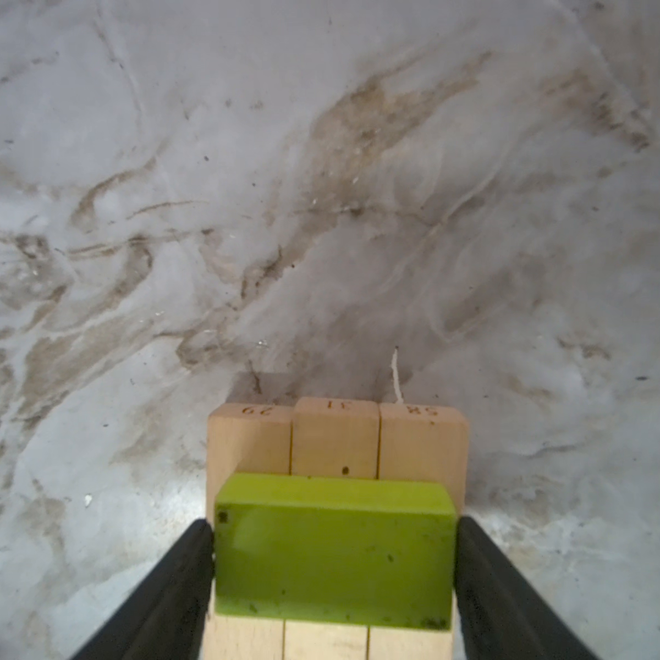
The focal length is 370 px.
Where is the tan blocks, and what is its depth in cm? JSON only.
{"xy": [336, 440], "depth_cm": 10.5}
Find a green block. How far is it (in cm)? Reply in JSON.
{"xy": [334, 562], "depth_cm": 9.0}
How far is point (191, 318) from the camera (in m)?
0.119
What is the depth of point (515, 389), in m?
0.115
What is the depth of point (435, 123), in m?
0.110
